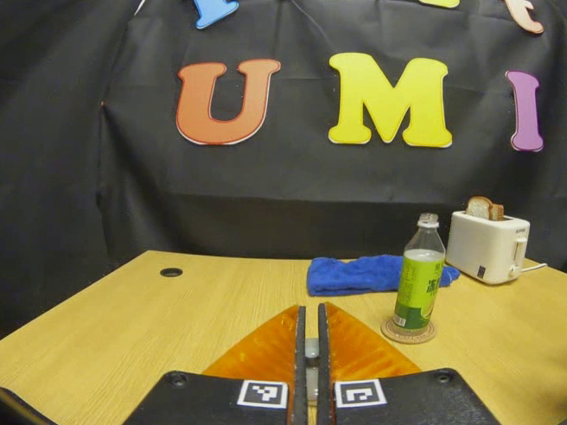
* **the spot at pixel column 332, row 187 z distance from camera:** 68.1 centimeters
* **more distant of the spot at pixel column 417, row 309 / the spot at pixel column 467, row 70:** the spot at pixel column 467, row 70
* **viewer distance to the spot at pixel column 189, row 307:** 44.7 centimeters
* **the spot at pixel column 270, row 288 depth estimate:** 54.6 centimeters
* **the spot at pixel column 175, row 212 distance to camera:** 74.6 centimeters
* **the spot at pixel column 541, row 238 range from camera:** 59.1 centimeters
